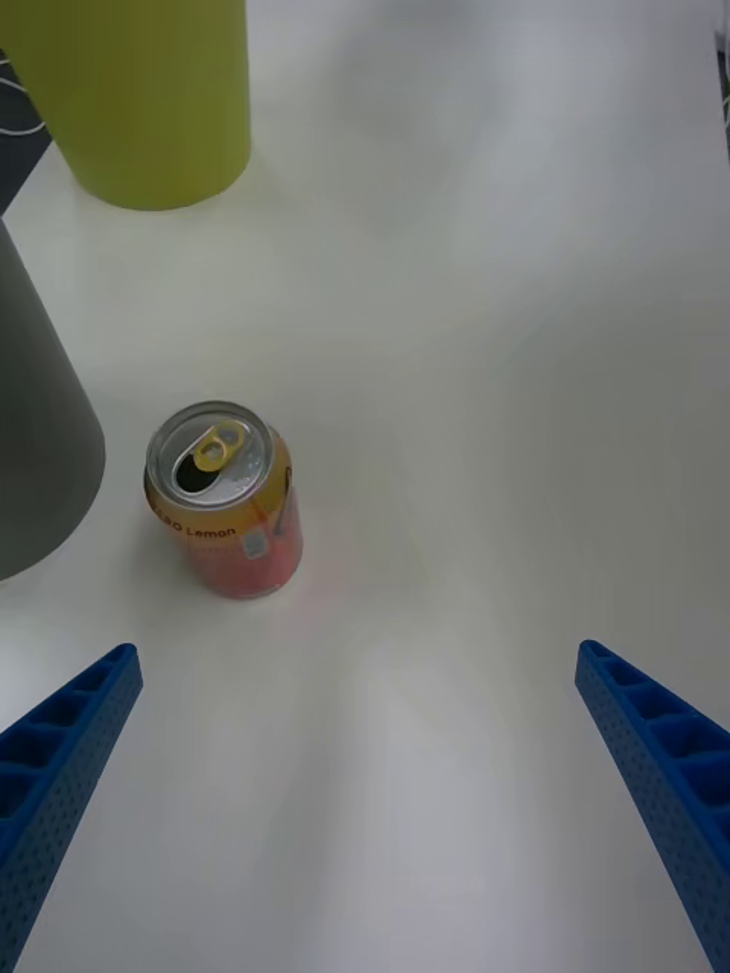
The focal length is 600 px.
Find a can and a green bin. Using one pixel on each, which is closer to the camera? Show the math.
Can: at (228, 510), depth ≈ 24.7 cm
Green bin: at (145, 91), depth ≈ 40.3 cm
Depths: 24.7 < 40.3
Closer to the camera: can
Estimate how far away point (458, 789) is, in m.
0.311
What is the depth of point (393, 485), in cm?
38.7
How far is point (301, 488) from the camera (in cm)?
38.5
